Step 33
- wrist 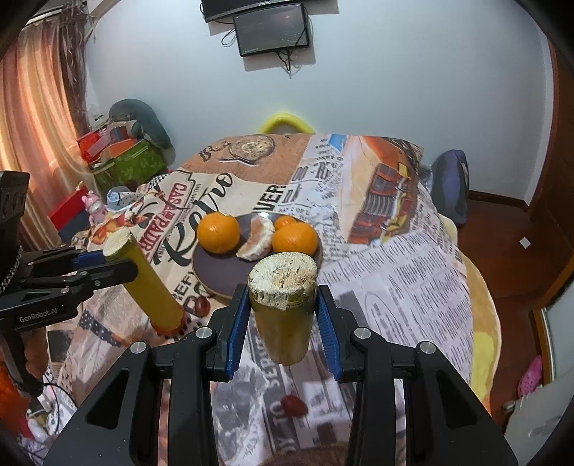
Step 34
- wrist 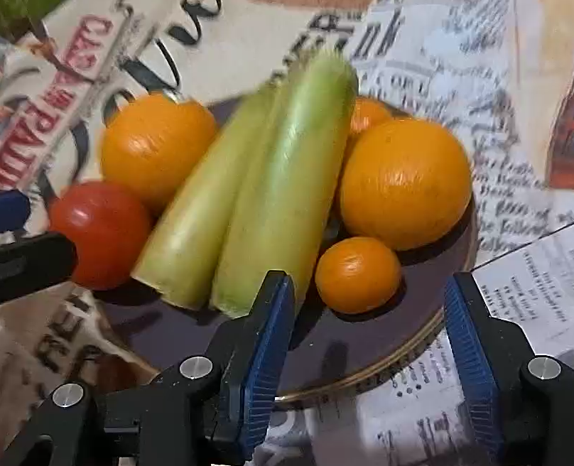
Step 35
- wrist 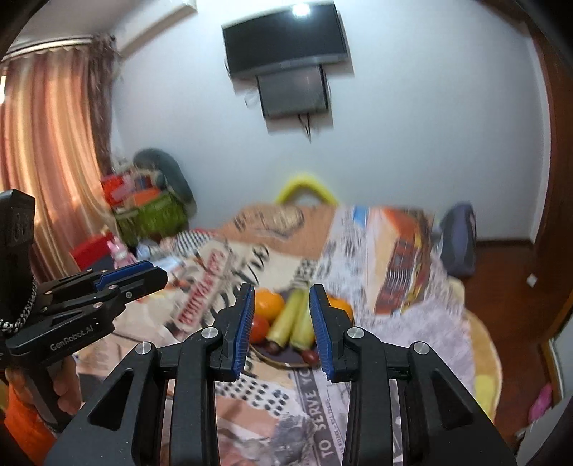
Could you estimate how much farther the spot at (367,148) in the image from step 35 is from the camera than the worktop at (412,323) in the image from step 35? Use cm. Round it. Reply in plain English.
The offset in depth of the spot at (367,148) in the image from step 35 relative to the worktop at (412,323) in the image from step 35 is 86 centimetres.
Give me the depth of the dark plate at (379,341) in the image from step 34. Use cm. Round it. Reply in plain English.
The dark plate at (379,341) in the image from step 34 lies at roughly 16 centimetres from the camera.
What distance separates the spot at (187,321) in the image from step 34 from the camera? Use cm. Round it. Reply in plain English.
The distance from the camera to the spot at (187,321) in the image from step 34 is 19 centimetres.
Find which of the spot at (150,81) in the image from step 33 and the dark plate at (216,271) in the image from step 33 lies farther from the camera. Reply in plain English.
Of the spot at (150,81) in the image from step 33 and the dark plate at (216,271) in the image from step 33, the one sitting further away is the spot at (150,81) in the image from step 33.
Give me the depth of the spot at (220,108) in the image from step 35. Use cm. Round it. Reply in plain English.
The range from the camera to the spot at (220,108) in the image from step 35 is 128 centimetres.
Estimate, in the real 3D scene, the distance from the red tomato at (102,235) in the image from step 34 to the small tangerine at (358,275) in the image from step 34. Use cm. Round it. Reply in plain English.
The straight-line distance between the red tomato at (102,235) in the image from step 34 and the small tangerine at (358,275) in the image from step 34 is 11 centimetres.
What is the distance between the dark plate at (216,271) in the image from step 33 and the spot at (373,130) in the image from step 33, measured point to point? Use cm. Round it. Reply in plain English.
Between the dark plate at (216,271) in the image from step 33 and the spot at (373,130) in the image from step 33, the distance is 126 centimetres.
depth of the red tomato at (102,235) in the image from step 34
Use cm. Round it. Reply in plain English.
The estimated depth of the red tomato at (102,235) in the image from step 34 from the camera is 17 centimetres.
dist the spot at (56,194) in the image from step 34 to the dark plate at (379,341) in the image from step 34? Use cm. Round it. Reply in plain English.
The real-world distance between the spot at (56,194) in the image from step 34 and the dark plate at (379,341) in the image from step 34 is approximately 23 centimetres.
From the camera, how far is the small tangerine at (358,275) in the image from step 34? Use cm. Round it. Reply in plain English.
The camera sees the small tangerine at (358,275) in the image from step 34 at a depth of 17 centimetres.
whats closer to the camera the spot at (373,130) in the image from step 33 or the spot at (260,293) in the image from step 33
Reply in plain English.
Comparing the spot at (373,130) in the image from step 33 and the spot at (260,293) in the image from step 33, the smaller distance from the camera belongs to the spot at (260,293) in the image from step 33.
